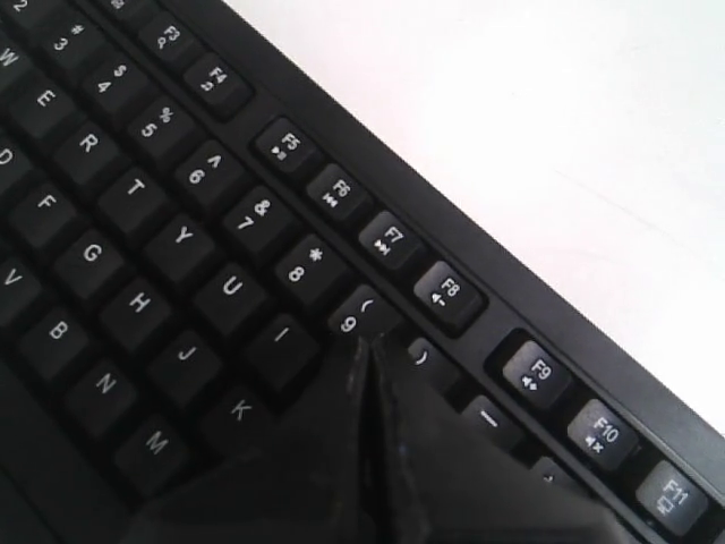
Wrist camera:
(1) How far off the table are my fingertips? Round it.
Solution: 3cm
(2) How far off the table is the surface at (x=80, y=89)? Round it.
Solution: 2cm
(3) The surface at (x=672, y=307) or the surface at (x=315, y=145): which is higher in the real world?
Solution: the surface at (x=315, y=145)
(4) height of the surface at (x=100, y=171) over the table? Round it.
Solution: 2cm
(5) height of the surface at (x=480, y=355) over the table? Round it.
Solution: 2cm
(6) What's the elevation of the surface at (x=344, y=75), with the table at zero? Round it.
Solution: 0cm
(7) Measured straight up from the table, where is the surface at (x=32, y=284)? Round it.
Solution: 2cm
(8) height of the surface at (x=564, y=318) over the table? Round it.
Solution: 2cm
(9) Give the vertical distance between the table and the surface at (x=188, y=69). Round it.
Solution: 2cm
